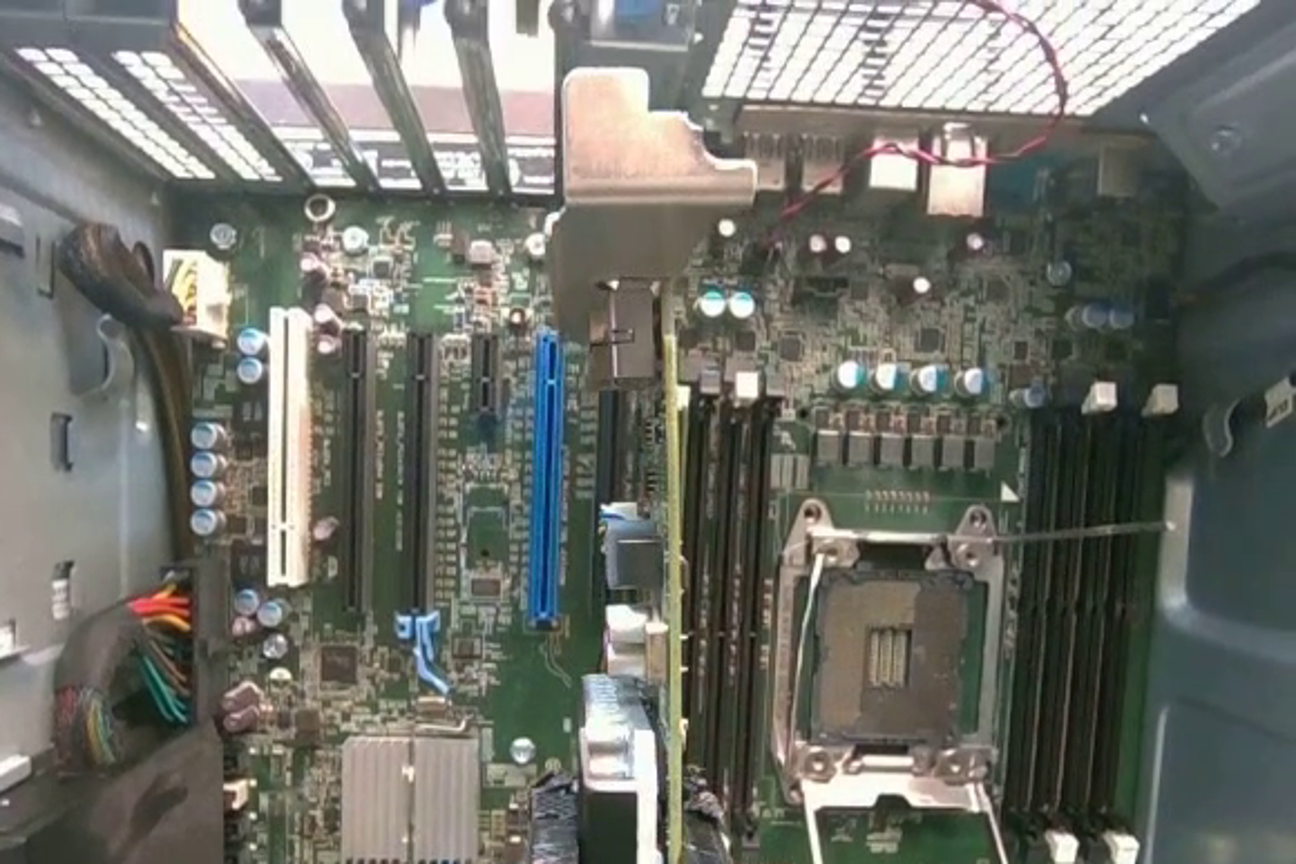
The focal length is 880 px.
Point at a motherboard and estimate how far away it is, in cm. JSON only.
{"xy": [926, 400], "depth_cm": 28.9}
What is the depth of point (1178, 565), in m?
0.29
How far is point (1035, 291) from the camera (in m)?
0.29
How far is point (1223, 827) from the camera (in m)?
0.27
